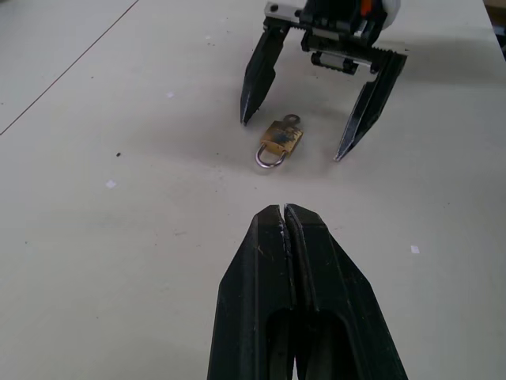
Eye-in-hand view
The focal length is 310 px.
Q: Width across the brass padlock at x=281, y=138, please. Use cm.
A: about 2.4 cm
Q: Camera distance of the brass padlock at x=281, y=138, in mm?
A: about 222 mm
